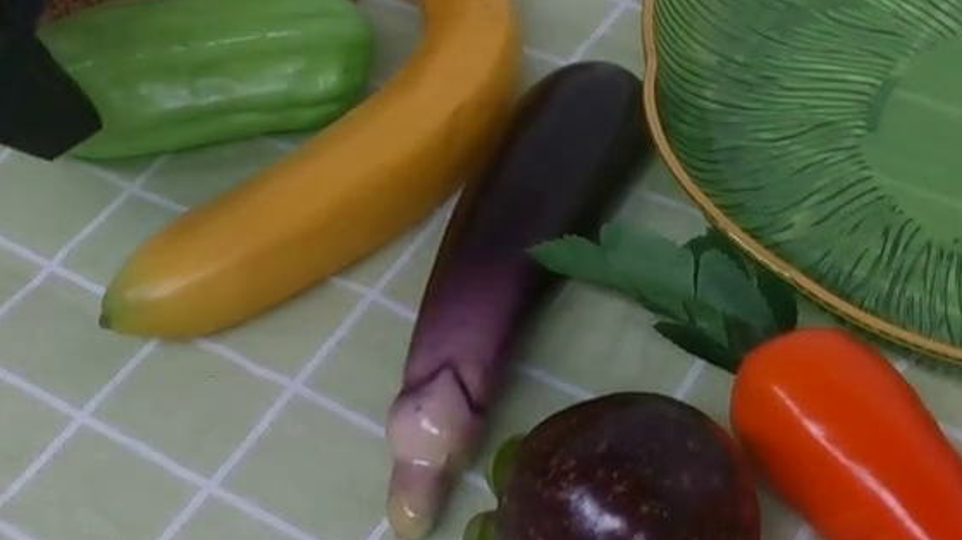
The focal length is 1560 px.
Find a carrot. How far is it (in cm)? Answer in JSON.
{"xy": [838, 430], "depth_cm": 37.8}
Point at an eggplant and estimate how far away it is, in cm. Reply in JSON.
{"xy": [570, 152], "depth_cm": 44.4}
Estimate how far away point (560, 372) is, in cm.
43.9
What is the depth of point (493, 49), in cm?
47.6
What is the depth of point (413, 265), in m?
0.47
